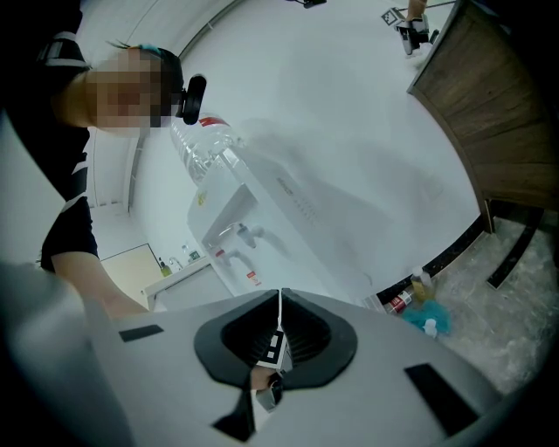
Question: Give me the range from the camera to the dispenser at [263, 219]. It may not be in the frame, in which case answer missing.
Answer: 29 cm

Question: The spot at pixel [260, 253] is how far from the spot at pixel [236, 140]?
Answer: 38 cm

